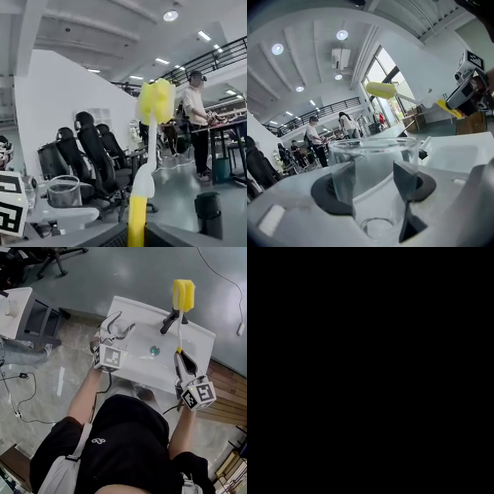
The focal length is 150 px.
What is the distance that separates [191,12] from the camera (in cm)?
538.5

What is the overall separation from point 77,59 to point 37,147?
21.927 ft

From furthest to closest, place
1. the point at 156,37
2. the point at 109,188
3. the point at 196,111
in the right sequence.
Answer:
1. the point at 156,37
2. the point at 196,111
3. the point at 109,188

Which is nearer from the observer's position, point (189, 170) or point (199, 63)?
point (189, 170)

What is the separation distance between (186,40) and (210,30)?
3.813 feet

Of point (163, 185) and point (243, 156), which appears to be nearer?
point (243, 156)

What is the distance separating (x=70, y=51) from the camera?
24.214 feet

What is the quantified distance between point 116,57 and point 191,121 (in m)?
7.80

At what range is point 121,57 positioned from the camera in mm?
8884

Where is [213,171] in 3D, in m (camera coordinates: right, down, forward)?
(1.133, 0.580, 1.691)

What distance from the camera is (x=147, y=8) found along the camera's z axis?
579.8 cm

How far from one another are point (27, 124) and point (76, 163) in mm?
1493

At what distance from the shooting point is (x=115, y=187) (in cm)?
133.5

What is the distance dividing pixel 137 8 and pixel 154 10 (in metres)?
0.85

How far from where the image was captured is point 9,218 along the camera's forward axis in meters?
0.16

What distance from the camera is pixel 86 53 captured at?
771.5 cm

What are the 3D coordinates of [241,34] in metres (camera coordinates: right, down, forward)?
(3.893, -3.218, 4.190)

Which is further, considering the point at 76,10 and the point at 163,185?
the point at 76,10

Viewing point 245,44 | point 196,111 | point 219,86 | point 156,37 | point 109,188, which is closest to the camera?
point 109,188

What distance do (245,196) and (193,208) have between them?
1.798 feet

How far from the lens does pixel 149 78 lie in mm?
9805

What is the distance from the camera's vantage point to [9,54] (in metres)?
2.21

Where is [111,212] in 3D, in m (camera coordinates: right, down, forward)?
(-0.147, 0.981, 1.542)
